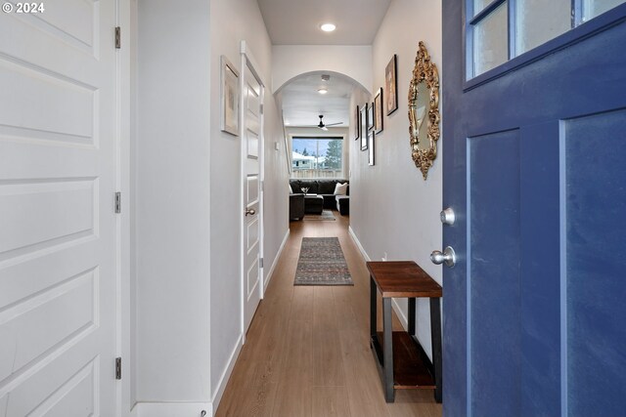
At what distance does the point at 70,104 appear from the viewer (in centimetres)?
112

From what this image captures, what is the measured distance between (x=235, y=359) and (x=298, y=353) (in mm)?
400

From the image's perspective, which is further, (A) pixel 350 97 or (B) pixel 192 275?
(A) pixel 350 97

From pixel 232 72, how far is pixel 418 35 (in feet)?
3.94

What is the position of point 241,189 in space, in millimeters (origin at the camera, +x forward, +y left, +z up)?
(2281, 467, 121)

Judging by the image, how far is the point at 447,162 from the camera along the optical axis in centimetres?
103

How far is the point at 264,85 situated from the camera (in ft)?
10.6

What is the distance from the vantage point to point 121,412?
1463mm

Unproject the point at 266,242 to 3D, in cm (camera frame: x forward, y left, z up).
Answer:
(350, 46, -34)

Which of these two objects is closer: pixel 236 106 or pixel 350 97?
pixel 236 106

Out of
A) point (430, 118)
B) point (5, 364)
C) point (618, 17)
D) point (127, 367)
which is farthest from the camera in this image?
point (430, 118)

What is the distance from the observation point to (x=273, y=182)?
4098 mm

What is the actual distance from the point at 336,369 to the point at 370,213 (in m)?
2.49

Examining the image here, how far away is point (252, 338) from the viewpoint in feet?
7.98

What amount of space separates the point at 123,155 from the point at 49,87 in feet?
1.38

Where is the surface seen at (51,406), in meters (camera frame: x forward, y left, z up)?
(1.08, 0.80, -0.61)

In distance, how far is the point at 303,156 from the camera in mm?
11844

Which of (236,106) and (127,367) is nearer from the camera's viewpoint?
(127,367)

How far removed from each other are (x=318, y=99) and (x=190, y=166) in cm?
649

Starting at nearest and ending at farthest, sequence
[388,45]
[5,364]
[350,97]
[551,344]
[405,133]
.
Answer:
[551,344] → [5,364] → [405,133] → [388,45] → [350,97]

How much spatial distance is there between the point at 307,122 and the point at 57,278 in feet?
33.2

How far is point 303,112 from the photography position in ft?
30.3

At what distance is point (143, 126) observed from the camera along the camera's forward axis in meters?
1.58
